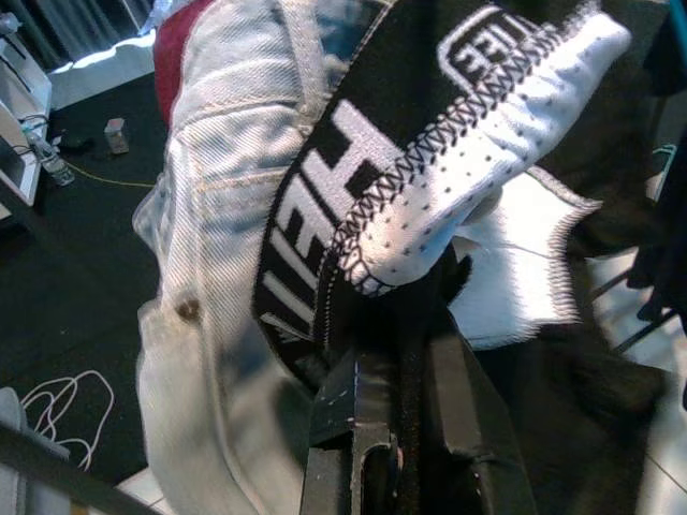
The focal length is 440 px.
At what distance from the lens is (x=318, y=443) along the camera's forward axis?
66 mm

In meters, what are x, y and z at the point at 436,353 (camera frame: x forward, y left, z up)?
(0.070, -0.015, -0.016)

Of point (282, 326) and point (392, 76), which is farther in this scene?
point (282, 326)

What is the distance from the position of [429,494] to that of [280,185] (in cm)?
6.7

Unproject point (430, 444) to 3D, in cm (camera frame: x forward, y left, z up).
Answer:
(6.3, -1.2, -2.7)

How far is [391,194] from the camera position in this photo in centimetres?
7.1

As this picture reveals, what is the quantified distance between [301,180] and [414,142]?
0.029 m

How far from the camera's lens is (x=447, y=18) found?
7.1 centimetres

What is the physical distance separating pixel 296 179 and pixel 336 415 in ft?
0.161

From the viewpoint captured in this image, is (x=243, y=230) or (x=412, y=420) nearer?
(x=412, y=420)

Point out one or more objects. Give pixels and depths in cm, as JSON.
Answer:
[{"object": "black-and-white garment", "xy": [452, 118], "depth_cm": 6.7}]

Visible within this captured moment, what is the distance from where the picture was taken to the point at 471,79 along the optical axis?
6.6cm

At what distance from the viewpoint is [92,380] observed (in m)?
0.935

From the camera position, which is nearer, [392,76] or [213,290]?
[392,76]

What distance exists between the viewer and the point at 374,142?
2.95 inches

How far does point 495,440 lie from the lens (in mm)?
61

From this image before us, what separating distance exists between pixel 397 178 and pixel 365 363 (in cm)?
3.1

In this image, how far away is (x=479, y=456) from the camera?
0.058 metres
